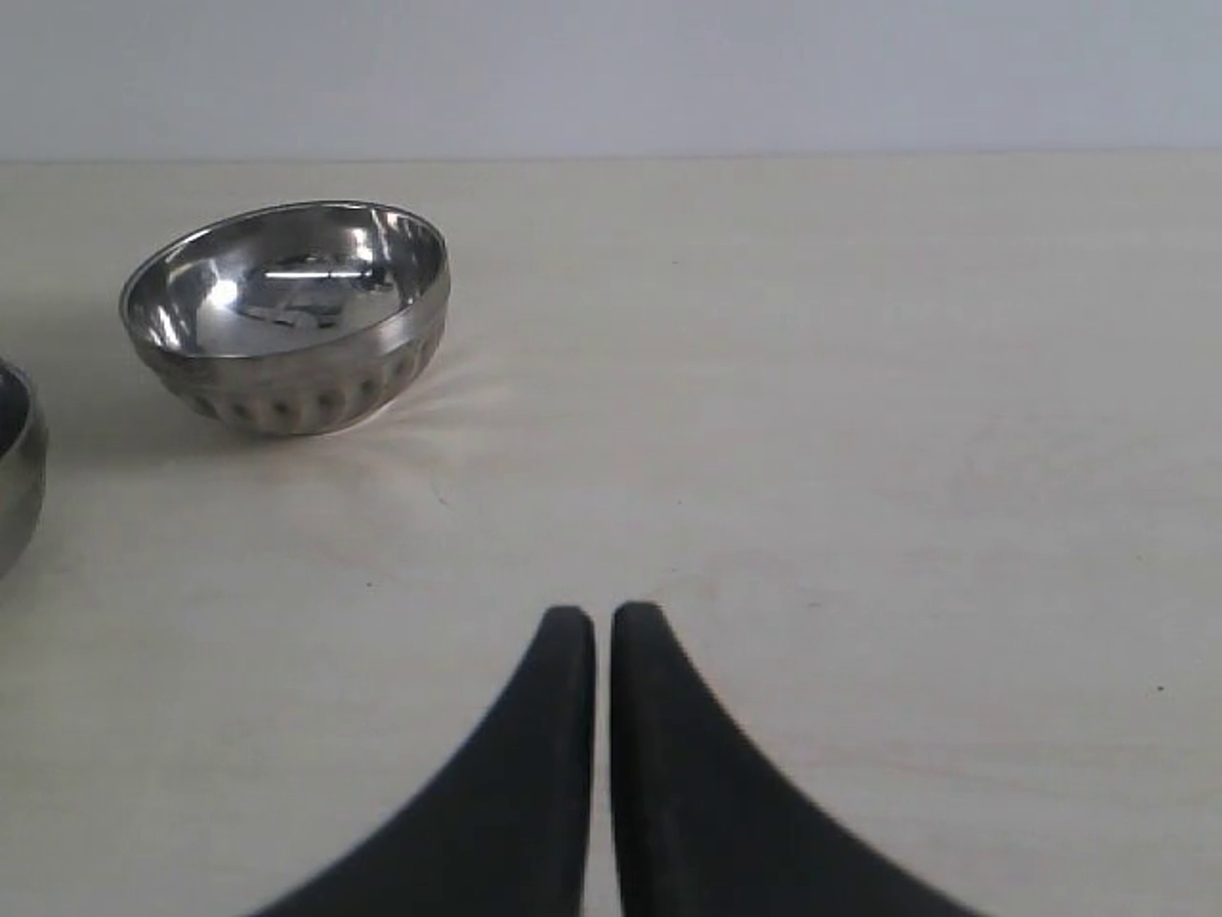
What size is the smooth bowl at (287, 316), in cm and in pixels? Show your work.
True size: about 12.8 cm
Edges: (126, 332), (445, 307)
Size in pixels = sqrt((445 - 126)^2 + (332 - 307)^2) = 320 px
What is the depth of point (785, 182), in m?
0.623
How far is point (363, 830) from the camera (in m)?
0.251
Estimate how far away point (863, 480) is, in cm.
38.3
